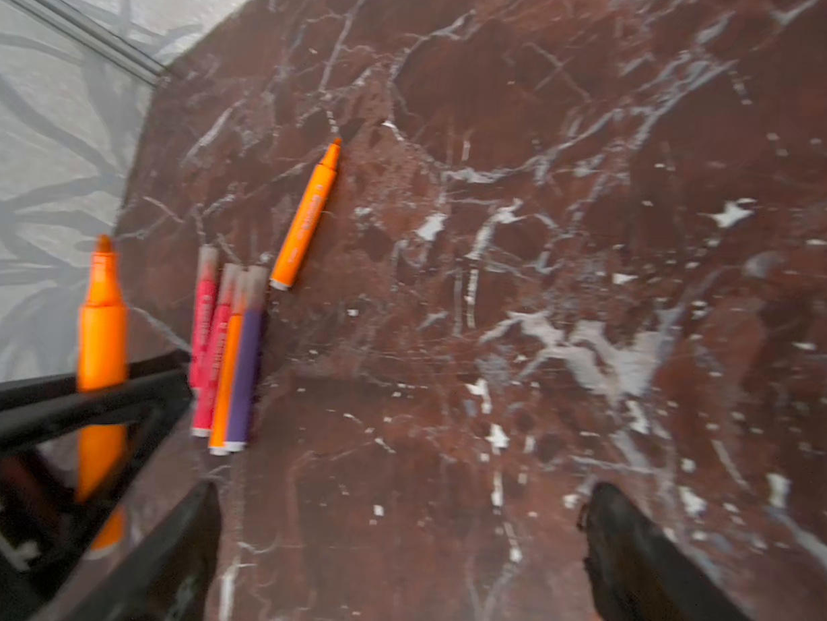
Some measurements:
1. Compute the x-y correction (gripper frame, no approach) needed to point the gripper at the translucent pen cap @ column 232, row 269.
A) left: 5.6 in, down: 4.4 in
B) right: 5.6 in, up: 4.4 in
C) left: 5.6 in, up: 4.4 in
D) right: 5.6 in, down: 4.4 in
A) left: 5.6 in, down: 4.4 in
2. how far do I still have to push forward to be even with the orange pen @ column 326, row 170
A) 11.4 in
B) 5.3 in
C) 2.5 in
A) 11.4 in
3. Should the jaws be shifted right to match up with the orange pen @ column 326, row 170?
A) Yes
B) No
B) No
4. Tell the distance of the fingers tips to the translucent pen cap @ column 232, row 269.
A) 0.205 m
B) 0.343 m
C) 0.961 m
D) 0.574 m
B) 0.343 m
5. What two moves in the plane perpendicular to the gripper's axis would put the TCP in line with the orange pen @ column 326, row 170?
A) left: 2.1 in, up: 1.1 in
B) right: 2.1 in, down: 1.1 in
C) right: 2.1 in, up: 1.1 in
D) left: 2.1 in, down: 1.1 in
D) left: 2.1 in, down: 1.1 in
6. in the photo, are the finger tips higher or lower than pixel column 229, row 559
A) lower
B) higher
B) higher
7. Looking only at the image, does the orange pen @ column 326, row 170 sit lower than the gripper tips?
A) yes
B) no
B) no
